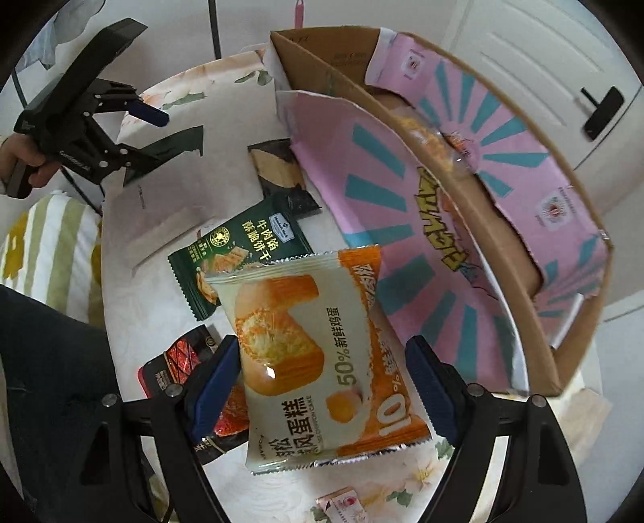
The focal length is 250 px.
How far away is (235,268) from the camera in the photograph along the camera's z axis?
151 millimetres

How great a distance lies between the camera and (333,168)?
15.8cm

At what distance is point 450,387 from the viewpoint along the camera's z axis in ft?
0.234

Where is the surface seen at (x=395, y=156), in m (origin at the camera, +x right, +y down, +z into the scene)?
(0.032, -0.051, 0.095)

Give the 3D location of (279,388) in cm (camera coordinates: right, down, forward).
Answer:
(-1.9, 5.0, 10.0)

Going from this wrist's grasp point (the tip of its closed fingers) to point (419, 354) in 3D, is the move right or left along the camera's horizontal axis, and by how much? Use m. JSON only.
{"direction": "right", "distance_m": 0.039}

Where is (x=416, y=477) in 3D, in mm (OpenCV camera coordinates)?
(67, 145, 123)

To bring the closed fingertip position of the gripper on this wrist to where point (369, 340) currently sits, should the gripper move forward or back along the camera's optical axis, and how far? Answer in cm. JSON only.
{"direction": "back", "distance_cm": 1.9}

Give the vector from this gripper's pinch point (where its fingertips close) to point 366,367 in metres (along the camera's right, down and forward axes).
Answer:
(0.019, 0.006, -0.023)

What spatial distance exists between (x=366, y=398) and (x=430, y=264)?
0.226ft

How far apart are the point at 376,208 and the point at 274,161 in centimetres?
10.9

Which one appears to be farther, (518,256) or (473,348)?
(518,256)

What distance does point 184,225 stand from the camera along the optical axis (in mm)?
167

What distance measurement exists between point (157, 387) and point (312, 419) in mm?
104

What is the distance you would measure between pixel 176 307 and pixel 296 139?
171 millimetres

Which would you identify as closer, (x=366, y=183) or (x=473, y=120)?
(x=366, y=183)

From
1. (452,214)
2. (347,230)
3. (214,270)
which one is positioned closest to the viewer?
(452,214)

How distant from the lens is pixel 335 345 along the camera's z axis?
0.108m

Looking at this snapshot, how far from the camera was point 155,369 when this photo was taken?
125 millimetres

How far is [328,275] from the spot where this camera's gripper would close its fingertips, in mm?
36

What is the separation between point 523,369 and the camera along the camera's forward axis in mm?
66

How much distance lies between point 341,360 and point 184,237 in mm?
149

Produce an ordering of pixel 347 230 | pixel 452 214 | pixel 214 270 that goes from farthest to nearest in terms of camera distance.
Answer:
pixel 347 230 → pixel 214 270 → pixel 452 214

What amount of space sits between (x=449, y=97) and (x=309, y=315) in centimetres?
26.1

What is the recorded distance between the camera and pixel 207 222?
17.5 centimetres

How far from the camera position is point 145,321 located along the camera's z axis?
0.144 m

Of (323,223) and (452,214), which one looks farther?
(323,223)
